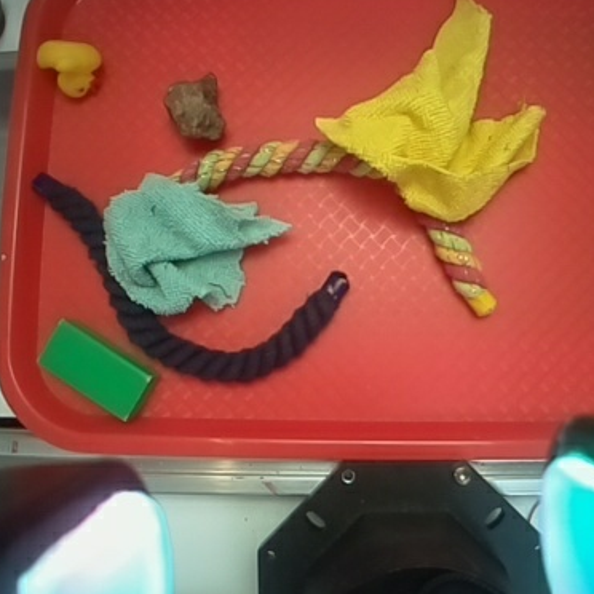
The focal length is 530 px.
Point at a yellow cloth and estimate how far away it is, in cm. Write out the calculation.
Position in the image: (436, 134)
Edges: (405, 73), (507, 180)
Span in pixels = sqrt((507 - 405)^2 + (180 - 73)^2) = 148 px
True span ≈ 8.1 cm
Distance from the camera = focal length * true span / span in pixels = 530 * 8.1 / 148 = 29.0 cm
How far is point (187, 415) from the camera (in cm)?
28.4
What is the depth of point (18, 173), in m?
0.28
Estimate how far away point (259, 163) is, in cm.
28.6
